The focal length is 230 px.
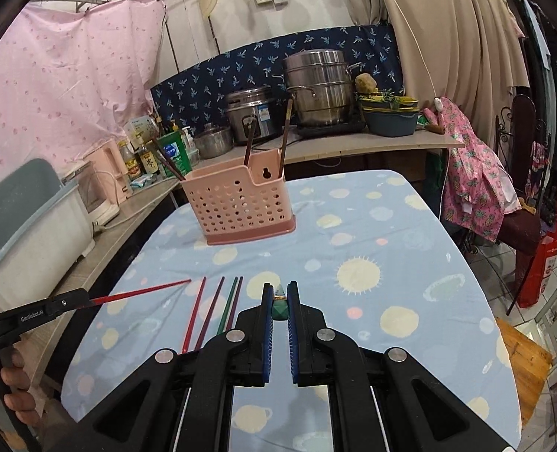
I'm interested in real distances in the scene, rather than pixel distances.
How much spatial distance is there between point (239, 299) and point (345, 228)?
0.709ft

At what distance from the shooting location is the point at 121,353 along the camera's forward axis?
0.263m

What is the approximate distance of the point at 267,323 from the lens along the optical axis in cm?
8.3

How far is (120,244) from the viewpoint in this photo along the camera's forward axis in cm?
46.8

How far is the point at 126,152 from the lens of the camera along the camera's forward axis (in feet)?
3.100

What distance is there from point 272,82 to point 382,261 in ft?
3.700

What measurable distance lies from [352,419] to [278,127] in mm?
1108

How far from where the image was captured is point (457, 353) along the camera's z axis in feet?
0.531

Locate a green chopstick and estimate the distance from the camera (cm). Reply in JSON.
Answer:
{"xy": [279, 311], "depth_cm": 10.6}

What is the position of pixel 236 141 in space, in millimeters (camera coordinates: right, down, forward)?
(-200, -402, 1038)

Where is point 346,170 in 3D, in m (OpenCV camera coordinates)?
(0.249, -0.205, 0.811)

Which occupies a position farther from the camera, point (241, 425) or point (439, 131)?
point (439, 131)

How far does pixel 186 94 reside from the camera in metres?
1.117

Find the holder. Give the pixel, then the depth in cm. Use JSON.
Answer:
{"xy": [239, 207], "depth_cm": 40.5}

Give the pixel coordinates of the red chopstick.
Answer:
(139, 292)

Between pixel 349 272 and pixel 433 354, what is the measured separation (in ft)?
0.545

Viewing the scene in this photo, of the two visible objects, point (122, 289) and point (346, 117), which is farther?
point (346, 117)

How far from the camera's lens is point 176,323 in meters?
0.302

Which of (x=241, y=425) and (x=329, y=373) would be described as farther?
(x=241, y=425)

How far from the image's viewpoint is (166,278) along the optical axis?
40.1 cm
